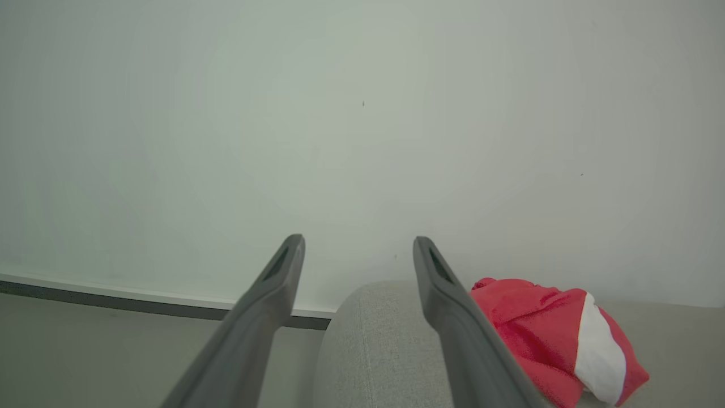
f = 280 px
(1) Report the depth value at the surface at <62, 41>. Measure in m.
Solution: Approximately 0.470 metres.
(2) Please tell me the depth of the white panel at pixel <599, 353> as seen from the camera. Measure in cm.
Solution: Maybe 24.9 centimetres.
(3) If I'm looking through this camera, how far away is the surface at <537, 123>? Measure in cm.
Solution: It's about 59.7 centimetres away.
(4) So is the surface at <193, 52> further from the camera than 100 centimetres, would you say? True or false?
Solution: false
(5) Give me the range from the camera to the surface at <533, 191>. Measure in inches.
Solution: Looks like 26.0 inches.
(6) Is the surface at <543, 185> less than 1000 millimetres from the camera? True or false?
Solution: true
